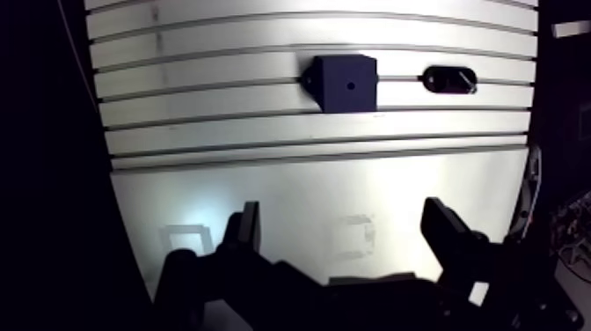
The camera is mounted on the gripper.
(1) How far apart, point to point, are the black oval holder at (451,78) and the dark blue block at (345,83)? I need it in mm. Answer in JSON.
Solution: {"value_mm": 195}
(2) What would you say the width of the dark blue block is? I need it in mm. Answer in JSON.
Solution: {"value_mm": 79}
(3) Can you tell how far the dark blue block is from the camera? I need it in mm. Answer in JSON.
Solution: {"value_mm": 433}
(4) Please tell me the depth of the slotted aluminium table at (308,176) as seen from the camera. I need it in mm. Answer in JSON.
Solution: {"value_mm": 551}
